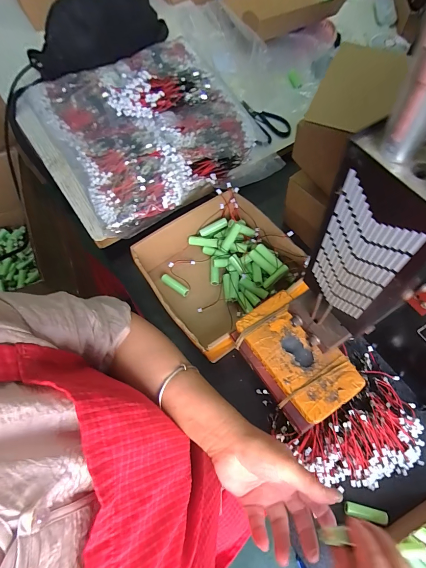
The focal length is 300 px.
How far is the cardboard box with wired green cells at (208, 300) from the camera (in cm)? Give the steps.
Opposite edges: (135, 243), (233, 350)
Real size ≈ 22.5 cm
Apparent size = √((233 − 135)² + (350 − 243)²) = 145 px
Distance = focal length × real size ÷ apparent size = 300 × 22.5 ÷ 145 = 46.6 cm
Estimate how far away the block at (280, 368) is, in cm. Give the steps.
Opposite edges: (262, 303), (331, 414)
Real size ≈ 15.8 cm
Apparent size = √((331 − 262)² + (414 − 303)²) = 131 px
Distance = focal length × real size ÷ apparent size = 300 × 15.8 ÷ 131 = 36.2 cm
